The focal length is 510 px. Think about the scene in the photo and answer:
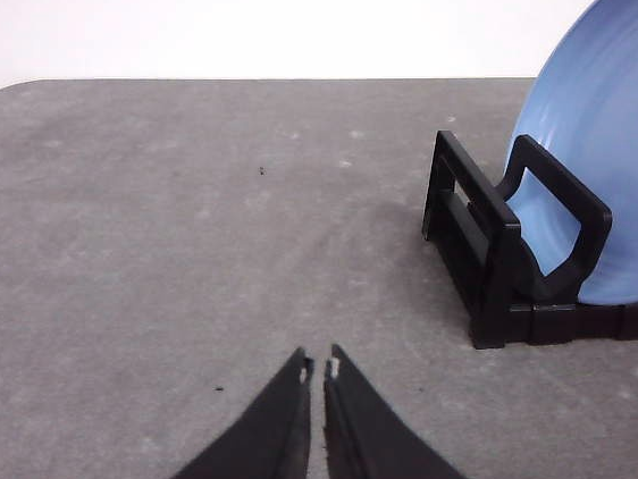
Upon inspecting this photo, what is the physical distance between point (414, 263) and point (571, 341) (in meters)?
0.104

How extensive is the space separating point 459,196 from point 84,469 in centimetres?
28.1

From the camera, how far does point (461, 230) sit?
309mm

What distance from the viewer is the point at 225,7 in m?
0.647

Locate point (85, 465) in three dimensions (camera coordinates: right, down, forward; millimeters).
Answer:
(-99, 97, 221)

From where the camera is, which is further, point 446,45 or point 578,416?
point 446,45

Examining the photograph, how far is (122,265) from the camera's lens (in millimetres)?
342

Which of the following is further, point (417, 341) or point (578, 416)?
point (417, 341)

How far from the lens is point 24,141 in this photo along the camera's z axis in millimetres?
515

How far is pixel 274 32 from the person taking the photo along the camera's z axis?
2.178 feet

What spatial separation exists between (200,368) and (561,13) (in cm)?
65.0

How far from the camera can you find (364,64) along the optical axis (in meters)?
0.690

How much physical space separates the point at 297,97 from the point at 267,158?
18.4cm

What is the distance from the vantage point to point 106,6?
2.104ft

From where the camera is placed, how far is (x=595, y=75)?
0.336 m

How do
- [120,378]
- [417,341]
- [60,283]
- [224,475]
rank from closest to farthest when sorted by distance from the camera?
1. [224,475]
2. [120,378]
3. [417,341]
4. [60,283]

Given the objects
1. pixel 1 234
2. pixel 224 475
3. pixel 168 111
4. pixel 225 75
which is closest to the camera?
pixel 224 475

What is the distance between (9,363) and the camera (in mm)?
269

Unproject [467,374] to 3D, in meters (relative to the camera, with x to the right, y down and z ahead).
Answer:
(0.076, 0.069, 0.266)

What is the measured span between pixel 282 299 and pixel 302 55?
0.461m

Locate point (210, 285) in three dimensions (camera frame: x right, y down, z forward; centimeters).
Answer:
(-6.8, 2.9, 32.5)

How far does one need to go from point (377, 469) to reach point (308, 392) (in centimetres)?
3.1

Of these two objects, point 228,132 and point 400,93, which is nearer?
point 228,132
